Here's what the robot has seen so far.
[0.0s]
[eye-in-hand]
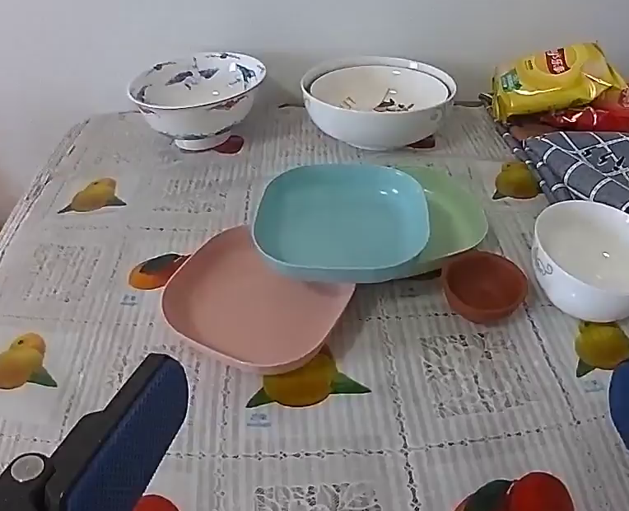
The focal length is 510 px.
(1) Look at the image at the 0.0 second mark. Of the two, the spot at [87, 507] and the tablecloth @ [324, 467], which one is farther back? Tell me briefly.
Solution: The tablecloth @ [324, 467] is further away.
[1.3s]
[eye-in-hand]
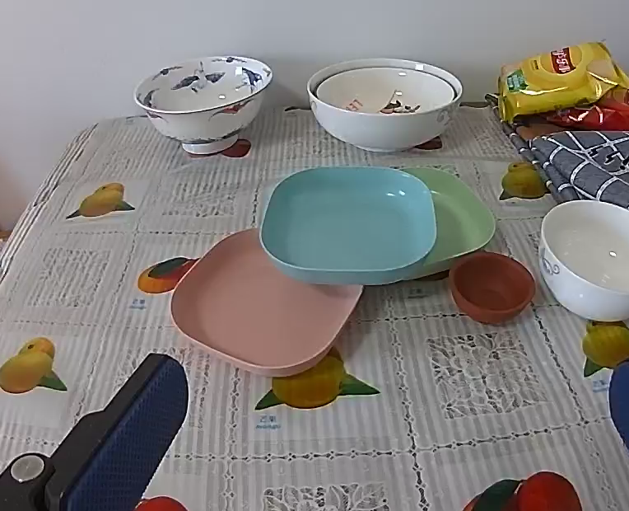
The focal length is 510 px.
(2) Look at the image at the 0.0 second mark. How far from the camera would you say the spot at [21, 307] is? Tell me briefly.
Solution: It's roughly 42.3 cm from the lens.
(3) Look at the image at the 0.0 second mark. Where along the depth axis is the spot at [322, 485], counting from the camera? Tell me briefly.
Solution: The spot at [322, 485] sits about 30.0 cm away.
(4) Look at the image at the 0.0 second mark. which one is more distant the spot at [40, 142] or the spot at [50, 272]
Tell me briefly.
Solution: Probably the spot at [40, 142].
